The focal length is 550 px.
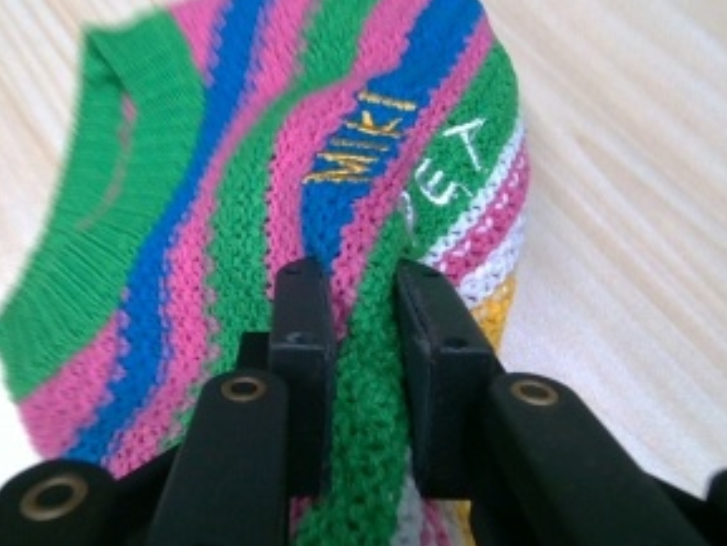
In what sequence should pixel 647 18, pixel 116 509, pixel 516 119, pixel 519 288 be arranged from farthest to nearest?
1. pixel 647 18
2. pixel 519 288
3. pixel 516 119
4. pixel 116 509

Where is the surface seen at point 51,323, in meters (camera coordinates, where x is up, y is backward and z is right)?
(-0.012, -0.123, -0.074)

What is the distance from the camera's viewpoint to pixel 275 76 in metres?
0.144

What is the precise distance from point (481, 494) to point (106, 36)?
0.554 ft

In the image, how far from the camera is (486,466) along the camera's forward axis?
0.069m

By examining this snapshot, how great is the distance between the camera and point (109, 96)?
6.28 inches

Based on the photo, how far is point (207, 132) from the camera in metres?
0.141

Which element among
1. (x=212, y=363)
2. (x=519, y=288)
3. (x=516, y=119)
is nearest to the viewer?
(x=212, y=363)

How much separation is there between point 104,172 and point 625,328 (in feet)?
0.499

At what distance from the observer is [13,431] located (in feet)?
0.448

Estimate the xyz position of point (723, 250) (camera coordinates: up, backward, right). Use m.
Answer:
(0.007, -0.167, 0.102)

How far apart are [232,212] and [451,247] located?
4.5cm

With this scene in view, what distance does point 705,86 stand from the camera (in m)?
0.183

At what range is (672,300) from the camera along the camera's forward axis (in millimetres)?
162

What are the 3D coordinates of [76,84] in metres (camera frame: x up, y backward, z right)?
(0.061, -0.166, -0.093)

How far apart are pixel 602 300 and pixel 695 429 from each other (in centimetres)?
3.9

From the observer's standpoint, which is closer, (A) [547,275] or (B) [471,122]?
(B) [471,122]

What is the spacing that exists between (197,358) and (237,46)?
0.313ft

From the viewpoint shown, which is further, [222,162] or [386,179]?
[222,162]

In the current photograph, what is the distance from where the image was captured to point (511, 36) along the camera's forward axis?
0.183 metres

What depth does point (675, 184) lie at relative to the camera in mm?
172

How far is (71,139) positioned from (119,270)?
6.7 cm
